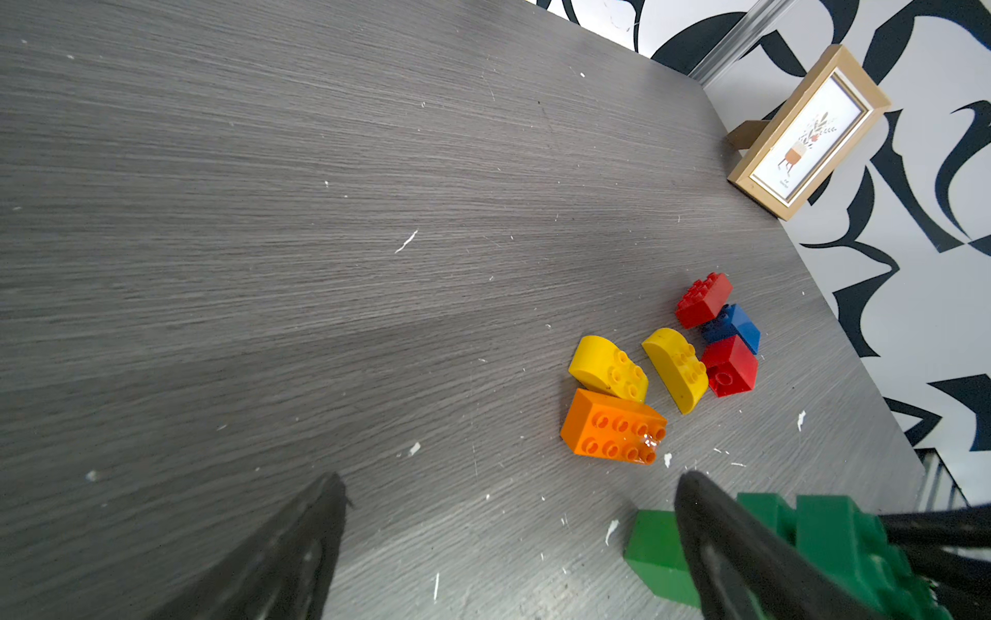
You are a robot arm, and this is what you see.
How far away is the green brick at pixel (655, 556) from the hand's fingertips, in centimetres? Answer: The gap is 15.6 centimeters.
the depth at the red cube at pixel (728, 358), in centimetres? Answer: The camera is 30.1 centimeters from the red cube at pixel (728, 358).
Is the orange brick at pixel (614, 429) left or right of the gripper, and by how much, in centimetres? Answer: My estimate is 6.7 centimeters to the right.
How far forward until the jaws are level with the blue brick at pixel (731, 324), in centimetres? Answer: Close to 21.7 centimeters.
The red cube at pixel (728, 358) is on the left or the right of the end effector? Answer: The answer is right.
Find the depth of the orange brick at pixel (614, 429). In centimetres, please. Answer: Estimated at 21.1 centimeters.
Which way to the blue brick at pixel (731, 324) from the tool tip, left or right? Answer: Right!
